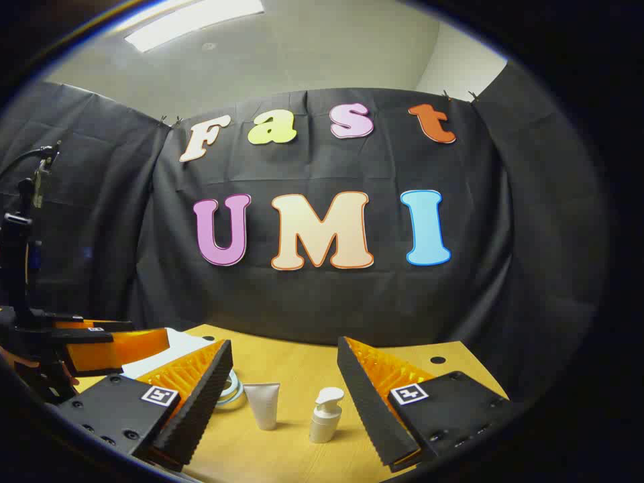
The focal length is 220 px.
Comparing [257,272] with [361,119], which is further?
[361,119]

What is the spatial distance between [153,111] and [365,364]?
1.945 m

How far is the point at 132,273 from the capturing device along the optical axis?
2.387 feet

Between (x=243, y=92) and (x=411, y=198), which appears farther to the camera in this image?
(x=243, y=92)

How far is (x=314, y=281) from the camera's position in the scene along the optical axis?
73.7 centimetres

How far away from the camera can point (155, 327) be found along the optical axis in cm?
75.3

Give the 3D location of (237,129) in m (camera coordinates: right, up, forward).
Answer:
(-0.420, 0.687, 0.917)

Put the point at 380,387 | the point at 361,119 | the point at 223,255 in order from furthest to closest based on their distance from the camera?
the point at 361,119 > the point at 223,255 > the point at 380,387

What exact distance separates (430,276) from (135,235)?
132.8 cm

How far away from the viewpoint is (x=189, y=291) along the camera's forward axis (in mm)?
785

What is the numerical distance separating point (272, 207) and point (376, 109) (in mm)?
809

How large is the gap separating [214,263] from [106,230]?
0.587 metres

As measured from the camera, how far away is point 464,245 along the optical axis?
677 millimetres

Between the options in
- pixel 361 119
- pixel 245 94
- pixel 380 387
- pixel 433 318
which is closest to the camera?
pixel 380 387

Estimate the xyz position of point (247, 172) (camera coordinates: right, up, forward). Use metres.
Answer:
(-0.319, 0.352, 0.862)

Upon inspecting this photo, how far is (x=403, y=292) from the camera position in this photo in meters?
0.692

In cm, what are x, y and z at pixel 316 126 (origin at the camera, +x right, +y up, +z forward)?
(-0.4, 63.7, 90.3)

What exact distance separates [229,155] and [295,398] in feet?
3.691

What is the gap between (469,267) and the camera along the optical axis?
0.662 metres

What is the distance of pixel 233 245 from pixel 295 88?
1200 millimetres

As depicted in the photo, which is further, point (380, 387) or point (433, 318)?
point (433, 318)

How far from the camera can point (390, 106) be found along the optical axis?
2.862 ft

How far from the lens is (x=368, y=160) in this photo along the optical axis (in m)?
0.825
